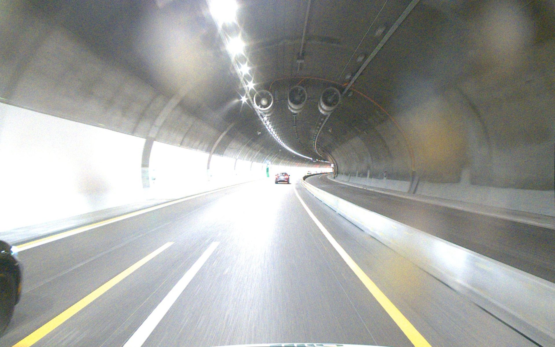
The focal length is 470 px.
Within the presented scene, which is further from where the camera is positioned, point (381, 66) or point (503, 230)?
point (381, 66)

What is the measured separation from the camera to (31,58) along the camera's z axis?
11506 millimetres

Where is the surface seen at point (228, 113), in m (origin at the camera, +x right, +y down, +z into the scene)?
(-4.45, -4.50, 38.71)

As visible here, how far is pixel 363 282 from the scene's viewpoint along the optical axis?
6609 mm

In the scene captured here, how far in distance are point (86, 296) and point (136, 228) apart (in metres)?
6.98

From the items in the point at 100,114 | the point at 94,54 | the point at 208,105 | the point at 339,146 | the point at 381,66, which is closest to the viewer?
the point at 94,54

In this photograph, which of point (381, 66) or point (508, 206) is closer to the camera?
point (508, 206)

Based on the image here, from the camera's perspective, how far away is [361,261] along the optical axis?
314 inches

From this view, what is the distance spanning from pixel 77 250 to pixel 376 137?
123ft

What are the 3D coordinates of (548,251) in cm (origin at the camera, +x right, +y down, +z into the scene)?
(533, 153, 932)

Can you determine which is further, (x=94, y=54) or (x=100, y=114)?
(x=100, y=114)

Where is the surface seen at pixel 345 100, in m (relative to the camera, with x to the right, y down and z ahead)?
(5.40, -5.70, 39.95)

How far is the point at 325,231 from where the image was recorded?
11987 mm

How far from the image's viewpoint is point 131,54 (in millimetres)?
16283

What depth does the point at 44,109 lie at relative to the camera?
13.3 meters

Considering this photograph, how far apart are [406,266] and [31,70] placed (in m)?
10.2

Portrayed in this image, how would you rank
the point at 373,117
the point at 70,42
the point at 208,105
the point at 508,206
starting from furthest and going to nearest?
the point at 373,117, the point at 208,105, the point at 508,206, the point at 70,42

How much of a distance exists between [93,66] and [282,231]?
311 inches

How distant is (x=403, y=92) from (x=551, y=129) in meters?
12.1

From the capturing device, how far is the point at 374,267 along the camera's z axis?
7547 mm

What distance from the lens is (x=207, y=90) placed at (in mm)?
27962

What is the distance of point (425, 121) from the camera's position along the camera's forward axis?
2875cm

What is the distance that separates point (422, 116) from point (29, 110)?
73.2 ft
